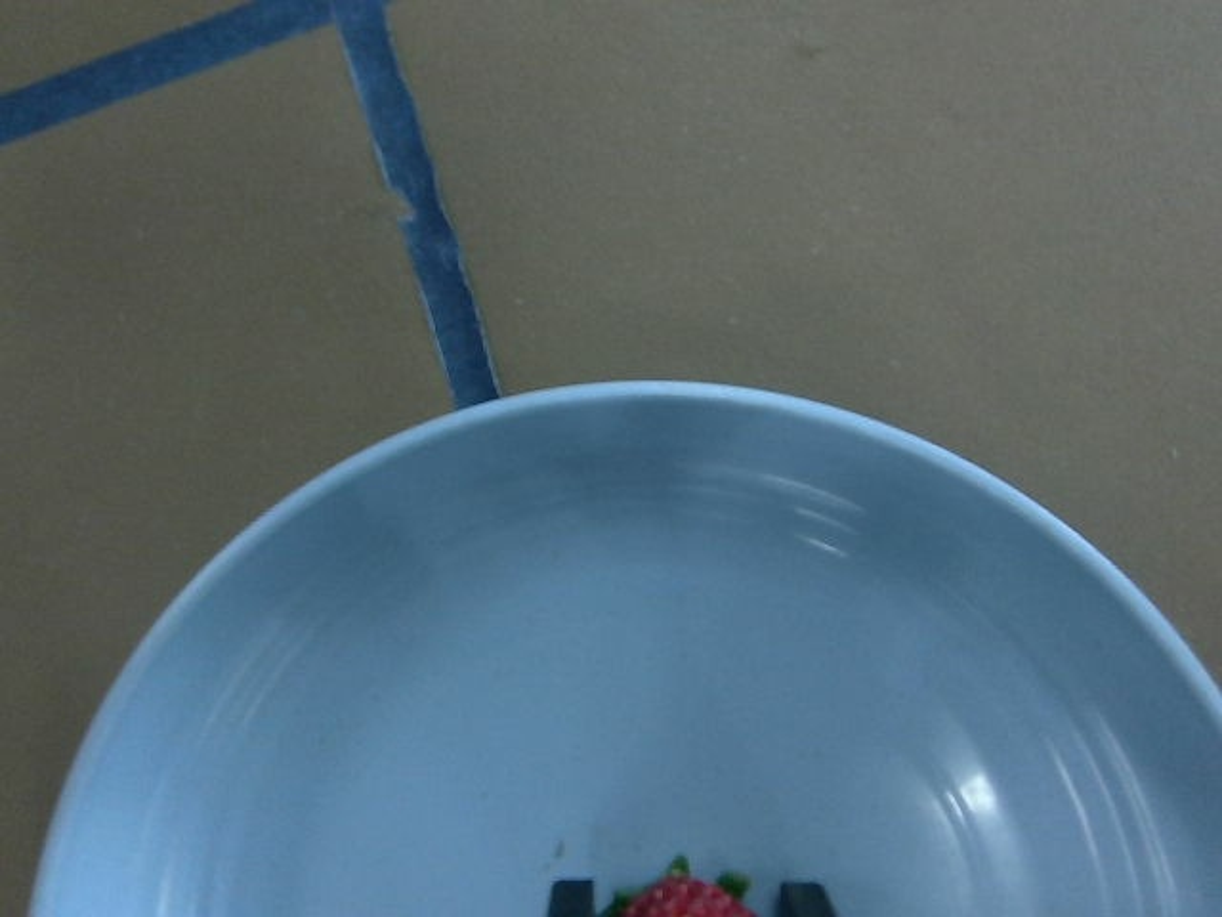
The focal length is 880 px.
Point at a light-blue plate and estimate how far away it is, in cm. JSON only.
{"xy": [596, 631], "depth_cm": 15.6}
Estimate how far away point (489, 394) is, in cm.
16.6
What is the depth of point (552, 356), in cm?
16.4
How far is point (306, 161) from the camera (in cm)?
16.9
